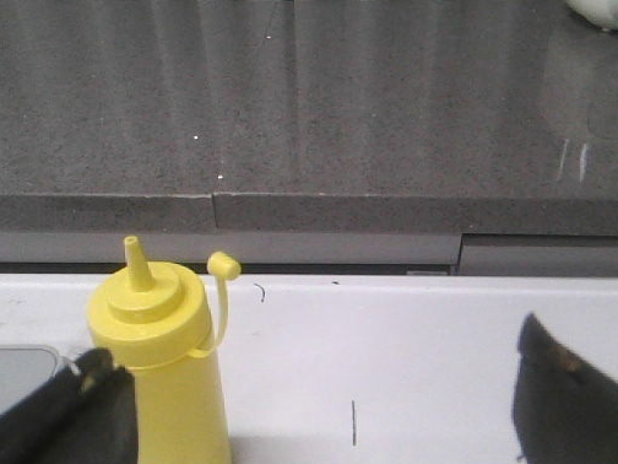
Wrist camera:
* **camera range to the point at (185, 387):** 31.3 cm.
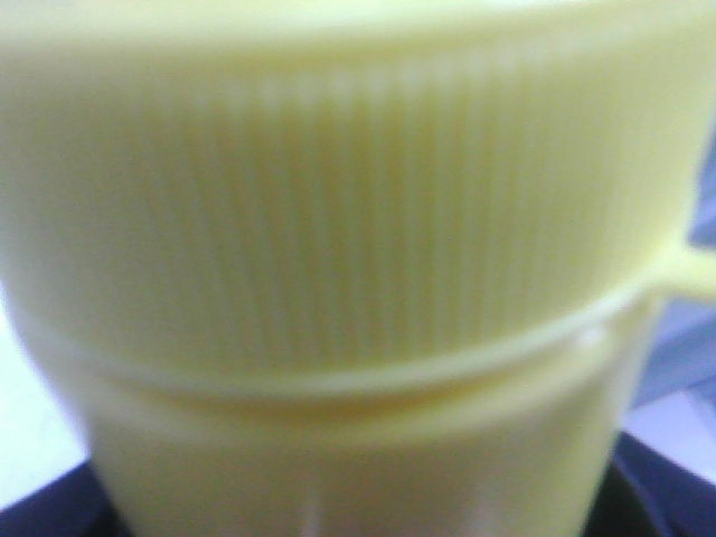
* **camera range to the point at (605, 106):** 8.5 cm.
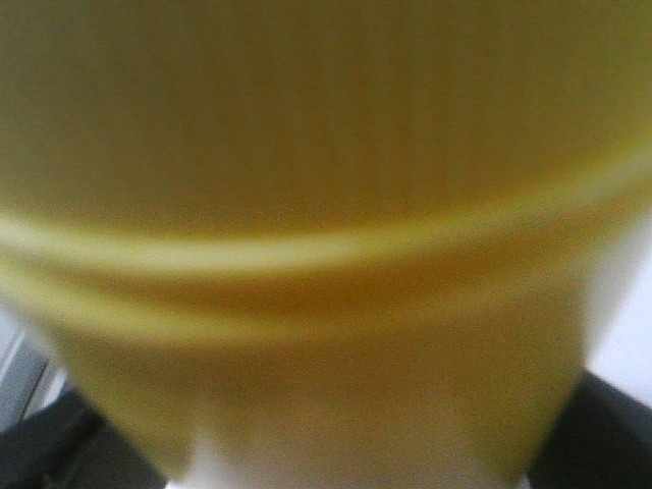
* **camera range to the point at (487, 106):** 30.2 cm.
